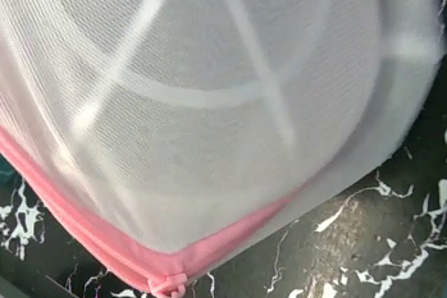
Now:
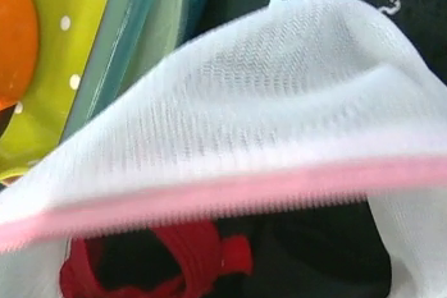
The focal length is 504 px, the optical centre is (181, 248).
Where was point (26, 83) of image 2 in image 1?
out of view
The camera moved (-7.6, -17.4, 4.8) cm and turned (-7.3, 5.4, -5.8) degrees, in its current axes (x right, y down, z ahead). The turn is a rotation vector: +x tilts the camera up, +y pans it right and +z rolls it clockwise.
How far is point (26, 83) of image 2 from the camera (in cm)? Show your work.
Match in image 1: out of view, so can't triangulate
Depth ≈ 27.1 cm
